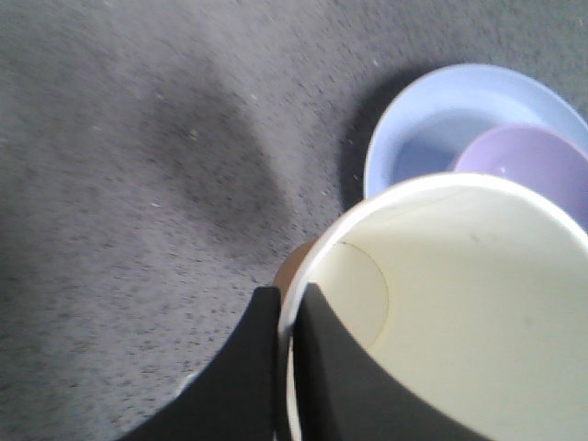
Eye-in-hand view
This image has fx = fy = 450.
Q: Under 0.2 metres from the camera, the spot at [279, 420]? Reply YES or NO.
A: YES.
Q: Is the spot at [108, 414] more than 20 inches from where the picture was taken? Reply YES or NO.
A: NO.
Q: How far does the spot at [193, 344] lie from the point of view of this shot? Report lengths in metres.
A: About 0.282 metres.
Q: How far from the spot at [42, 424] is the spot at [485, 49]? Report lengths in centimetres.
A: About 41.8 centimetres.
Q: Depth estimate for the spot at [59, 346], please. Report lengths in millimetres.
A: About 265 millimetres.
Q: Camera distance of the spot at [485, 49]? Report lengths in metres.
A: About 0.387 metres.
